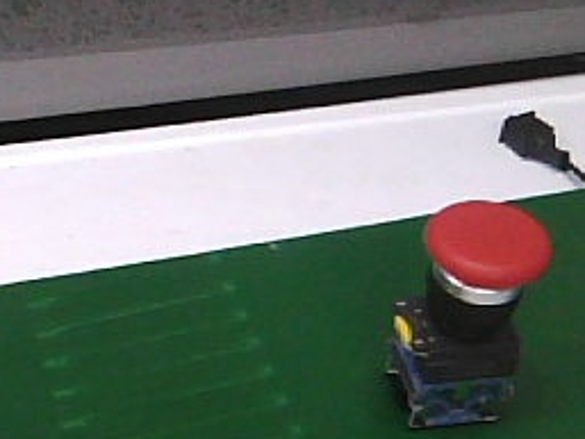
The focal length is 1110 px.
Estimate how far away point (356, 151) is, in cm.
61.0
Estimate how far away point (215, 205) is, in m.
0.57
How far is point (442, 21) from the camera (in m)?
0.62
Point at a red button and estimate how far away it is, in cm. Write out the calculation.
Position in the image: (490, 246)
Opposite edges: (426, 244), (551, 244)
Size in pixels = 551 - 426 = 125 px
Real size ~ 3.7 cm
Distance = focal length * real size / size in pixels = 1110 * 3.7 / 125 = 32.9 cm
